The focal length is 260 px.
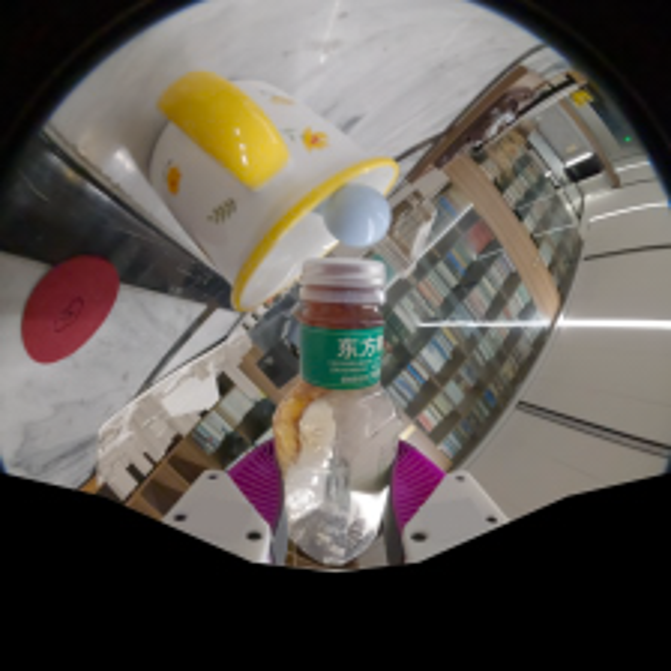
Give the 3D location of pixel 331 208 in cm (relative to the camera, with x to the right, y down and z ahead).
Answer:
(-0.1, -3.7, 7.1)

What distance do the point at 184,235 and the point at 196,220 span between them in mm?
109

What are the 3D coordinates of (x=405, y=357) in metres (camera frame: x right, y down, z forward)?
(0.676, 0.225, 2.466)

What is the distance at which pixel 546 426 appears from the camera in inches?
80.28

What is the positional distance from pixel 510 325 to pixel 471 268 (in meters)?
0.892

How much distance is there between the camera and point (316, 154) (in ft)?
0.228

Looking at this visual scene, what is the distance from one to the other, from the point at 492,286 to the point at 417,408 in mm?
1637

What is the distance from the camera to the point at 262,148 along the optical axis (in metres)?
0.052

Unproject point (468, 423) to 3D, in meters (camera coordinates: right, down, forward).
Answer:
(1.547, 1.039, 2.644)

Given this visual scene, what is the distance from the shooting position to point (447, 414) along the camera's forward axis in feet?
8.476

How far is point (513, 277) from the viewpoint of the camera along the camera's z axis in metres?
2.643

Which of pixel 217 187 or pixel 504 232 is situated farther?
pixel 504 232

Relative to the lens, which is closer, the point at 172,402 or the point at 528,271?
the point at 172,402

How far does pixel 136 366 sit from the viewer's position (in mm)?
265

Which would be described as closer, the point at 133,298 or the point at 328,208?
the point at 328,208

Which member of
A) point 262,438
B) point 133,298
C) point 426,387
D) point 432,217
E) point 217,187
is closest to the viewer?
point 217,187

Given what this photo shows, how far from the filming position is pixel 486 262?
8.415ft

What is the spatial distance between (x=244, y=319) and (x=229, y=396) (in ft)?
6.095

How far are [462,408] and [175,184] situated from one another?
10.071ft

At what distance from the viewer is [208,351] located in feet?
1.886

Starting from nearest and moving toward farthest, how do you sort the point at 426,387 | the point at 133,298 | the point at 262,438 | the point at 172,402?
the point at 133,298 < the point at 172,402 < the point at 262,438 < the point at 426,387

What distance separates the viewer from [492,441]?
259.9 centimetres

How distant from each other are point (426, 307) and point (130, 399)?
2.510m
